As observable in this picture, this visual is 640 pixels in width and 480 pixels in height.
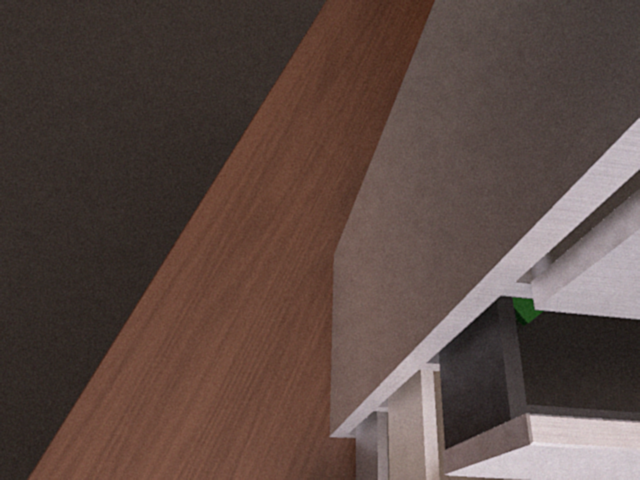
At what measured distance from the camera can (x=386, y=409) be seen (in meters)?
0.455

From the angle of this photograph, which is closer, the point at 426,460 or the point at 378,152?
the point at 426,460

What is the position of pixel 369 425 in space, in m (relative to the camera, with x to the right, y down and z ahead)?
(0.042, 0.158, 0.503)

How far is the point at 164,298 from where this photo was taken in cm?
59.9

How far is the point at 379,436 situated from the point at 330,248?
238 millimetres

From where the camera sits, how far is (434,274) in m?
0.302

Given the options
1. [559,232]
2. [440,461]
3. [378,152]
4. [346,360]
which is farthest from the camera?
[346,360]

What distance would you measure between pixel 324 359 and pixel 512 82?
1.354 ft

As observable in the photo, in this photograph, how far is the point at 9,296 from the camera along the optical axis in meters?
1.360

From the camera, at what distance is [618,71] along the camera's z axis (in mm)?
163

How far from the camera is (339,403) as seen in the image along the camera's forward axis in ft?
1.732

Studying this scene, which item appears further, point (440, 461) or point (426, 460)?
point (440, 461)

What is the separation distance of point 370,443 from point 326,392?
96 mm

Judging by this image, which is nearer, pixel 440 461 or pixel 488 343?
pixel 488 343

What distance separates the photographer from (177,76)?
1.737 m

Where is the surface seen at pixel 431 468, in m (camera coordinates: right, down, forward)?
(0.066, 0.136, 0.352)

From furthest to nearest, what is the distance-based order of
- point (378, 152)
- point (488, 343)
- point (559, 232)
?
point (378, 152)
point (488, 343)
point (559, 232)

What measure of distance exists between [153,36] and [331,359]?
1.499 m

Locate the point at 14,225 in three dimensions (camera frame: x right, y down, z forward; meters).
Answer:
(-0.744, -0.035, 1.443)

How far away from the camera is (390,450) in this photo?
16.97 inches

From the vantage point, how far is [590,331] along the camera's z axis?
0.370 metres

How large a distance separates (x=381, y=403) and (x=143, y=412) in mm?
232

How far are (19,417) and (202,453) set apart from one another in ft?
2.954
